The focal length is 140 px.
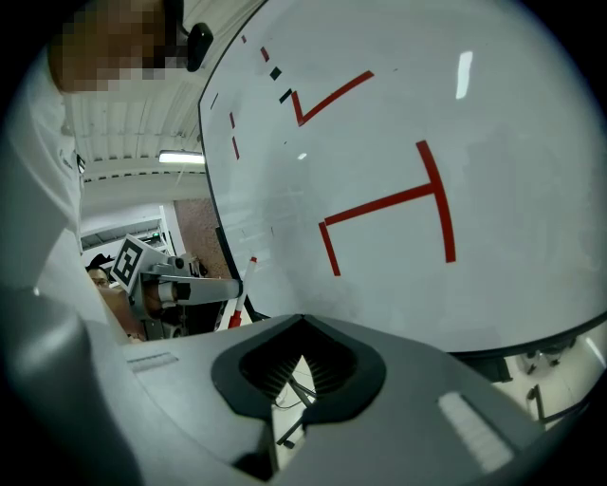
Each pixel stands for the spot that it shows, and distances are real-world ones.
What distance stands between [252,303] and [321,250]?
35.9 cm

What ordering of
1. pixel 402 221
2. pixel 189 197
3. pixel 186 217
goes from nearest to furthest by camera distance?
pixel 402 221, pixel 189 197, pixel 186 217

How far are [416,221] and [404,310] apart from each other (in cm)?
11.3

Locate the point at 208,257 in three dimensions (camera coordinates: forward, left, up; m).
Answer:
(4.380, 3.346, -0.527)

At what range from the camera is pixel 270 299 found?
350mm

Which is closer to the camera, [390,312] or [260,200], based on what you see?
[390,312]

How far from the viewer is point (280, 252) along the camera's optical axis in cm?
27.0

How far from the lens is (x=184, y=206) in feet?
14.493

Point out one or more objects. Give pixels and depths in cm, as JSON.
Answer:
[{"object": "marker", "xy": [248, 274], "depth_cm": 17.5}]

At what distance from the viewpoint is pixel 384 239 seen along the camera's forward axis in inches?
5.90

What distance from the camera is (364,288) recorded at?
0.596 ft

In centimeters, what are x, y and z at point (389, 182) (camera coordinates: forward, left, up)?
(13.0, -8.7, 6.2)

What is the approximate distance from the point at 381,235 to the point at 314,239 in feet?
0.313

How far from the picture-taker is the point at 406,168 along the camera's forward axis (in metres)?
0.115

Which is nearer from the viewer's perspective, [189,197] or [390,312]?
[390,312]

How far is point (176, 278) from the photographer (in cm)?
13.4

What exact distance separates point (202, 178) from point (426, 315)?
12.775ft

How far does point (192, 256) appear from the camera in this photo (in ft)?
15.418
